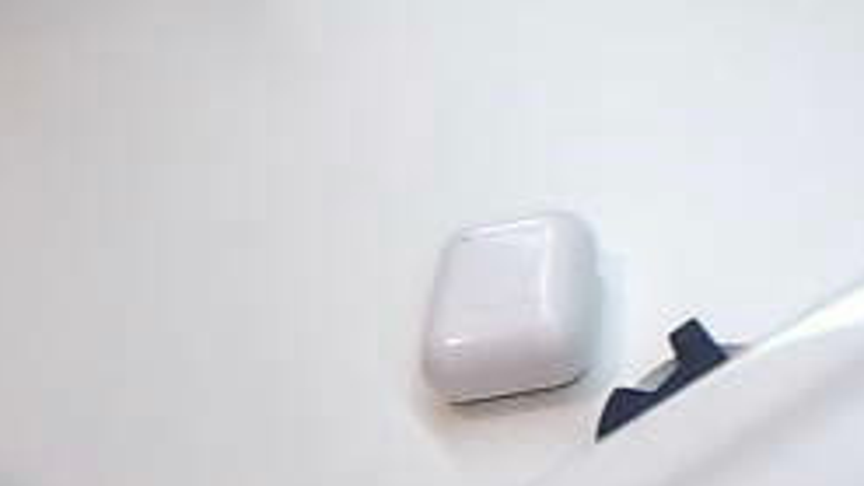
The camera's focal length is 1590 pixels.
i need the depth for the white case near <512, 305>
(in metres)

0.398 metres

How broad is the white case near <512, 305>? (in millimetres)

44 millimetres

